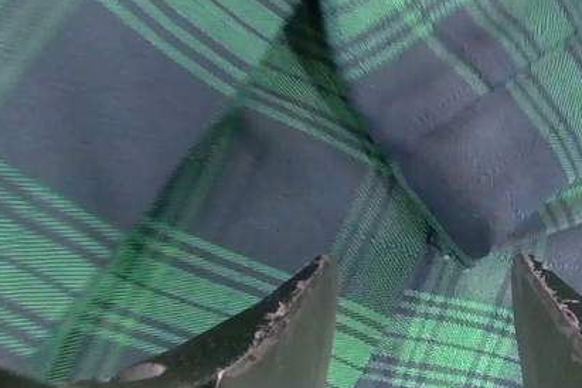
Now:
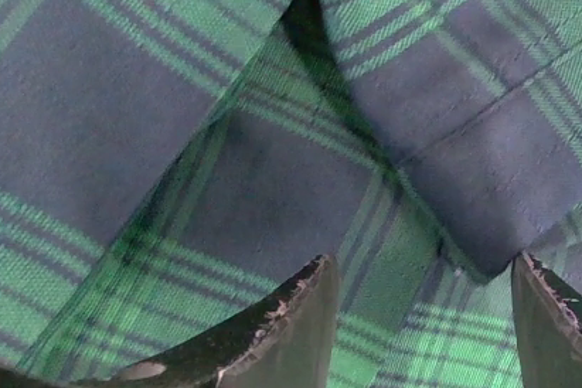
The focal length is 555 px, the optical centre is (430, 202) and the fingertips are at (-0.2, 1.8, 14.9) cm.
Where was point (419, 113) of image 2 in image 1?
[410, 112]
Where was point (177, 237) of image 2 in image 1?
[187, 225]
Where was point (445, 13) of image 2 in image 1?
[433, 20]
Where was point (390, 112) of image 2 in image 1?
[383, 111]
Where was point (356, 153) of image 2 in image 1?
[352, 149]
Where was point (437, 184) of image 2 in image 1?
[426, 176]
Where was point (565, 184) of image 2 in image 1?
[544, 176]
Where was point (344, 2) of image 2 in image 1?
[342, 9]
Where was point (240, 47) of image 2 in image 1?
[246, 51]
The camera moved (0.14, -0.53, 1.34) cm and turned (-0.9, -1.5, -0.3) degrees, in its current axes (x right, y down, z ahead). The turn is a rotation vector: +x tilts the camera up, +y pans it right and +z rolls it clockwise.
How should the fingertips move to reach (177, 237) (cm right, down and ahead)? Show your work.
Same point in image 1: (187, 225)
Lens distortion: small
Without the rotation = (187, 225) rotated by (0.9, 1.5, 0.3) degrees = (204, 215)
Disparity in x = 204 - 177 = 27 px
Pixels from centre = 204 - 430 = -226 px
Depth = (focal length · move right - pixels from centre · move ahead) / disparity = (555 · 0.14 - (-226) · 1.34) / 27 = (77.7 - (-302.84)) / 27 = 380.54 / 27 = 14.1 cm
Right of the camera = (x - centre x) · depth / focal length = (177 - 430) · 14.1 / 555 = -6.4 cm
Down from the camera = (y - centre y) · depth / focal length = (237 - 202) · 14.1 / 555 = 0.9 cm
From the fingertips = (right, down, depth) - fingertips = (-6.4, 0.9, 14.1) - (-0.2, 1.8, 14.9) = (-6.2, -0.9, -0.8) cm
Is that point where the fingertips would close? no
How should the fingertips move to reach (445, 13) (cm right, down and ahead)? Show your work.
Same point in image 1: (433, 20)
Lens distortion: small
Without the rotation = (433, 20) rotated by (0.9, 1.5, 0.3) degrees = (449, 10)
Disparity in x = 449 - 445 = 4 px, too small to triangulate
Depth by eye ≈ 14.1 cm
Right of the camera = (x - centre x) · depth / focal length = (445 - 430) · 14.1 / 555 = 0.4 cm
Down from the camera = (y - centre y) · depth / focal length = (13 - 202) · 14.1 / 555 = -4.8 cm
From the fingertips = (right, down, depth) - fingertips = (0.4, -4.8, 14.1) - (-0.2, 1.8, 14.9) = (0.6, -6.6, -0.8) cm
Is that point where the fingertips would close? no
